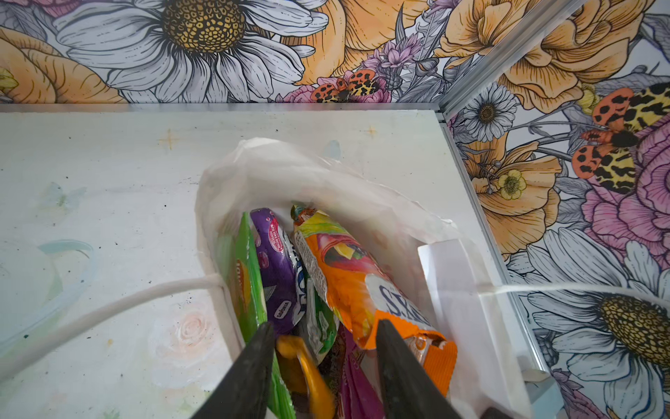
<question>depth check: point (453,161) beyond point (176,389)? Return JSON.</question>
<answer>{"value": true}</answer>
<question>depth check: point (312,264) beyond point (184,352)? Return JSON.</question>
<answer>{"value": false}</answer>
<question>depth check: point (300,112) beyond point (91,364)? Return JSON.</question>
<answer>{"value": true}</answer>
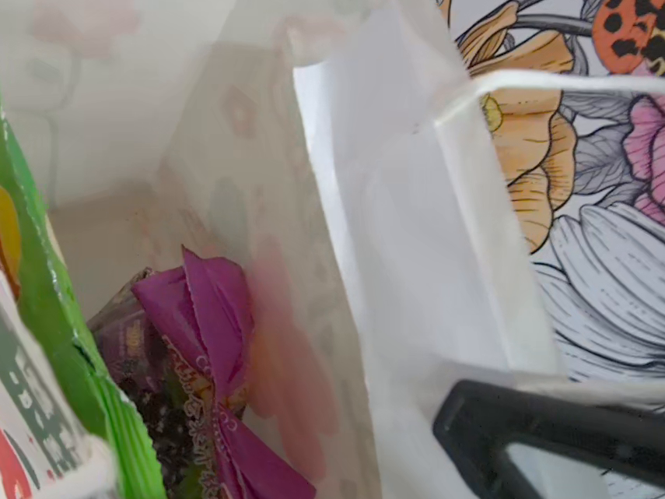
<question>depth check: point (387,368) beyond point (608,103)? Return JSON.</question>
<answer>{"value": false}</answer>
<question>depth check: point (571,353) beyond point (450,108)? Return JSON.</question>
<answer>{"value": true}</answer>
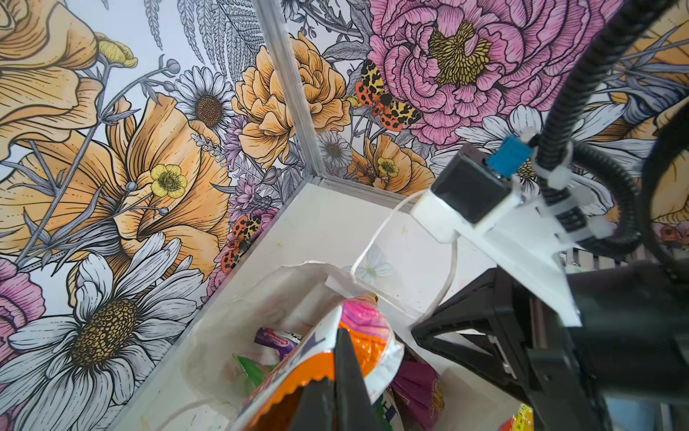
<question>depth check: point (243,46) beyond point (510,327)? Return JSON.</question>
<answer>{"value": true}</answer>
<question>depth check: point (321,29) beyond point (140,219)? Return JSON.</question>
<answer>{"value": true}</answer>
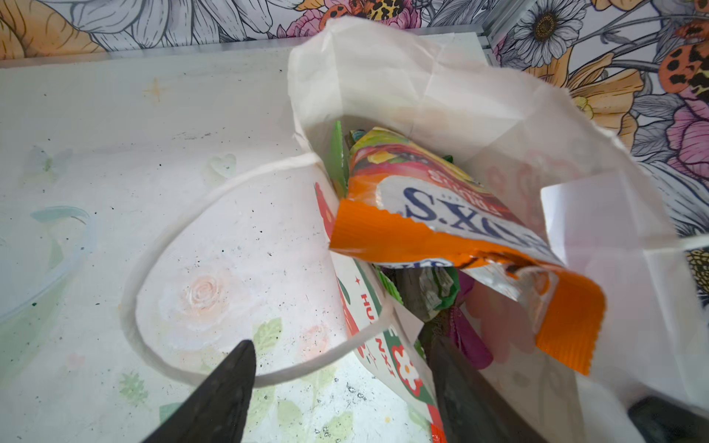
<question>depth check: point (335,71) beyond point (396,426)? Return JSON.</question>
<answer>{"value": false}</answer>
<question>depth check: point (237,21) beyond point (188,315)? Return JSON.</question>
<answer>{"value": true}</answer>
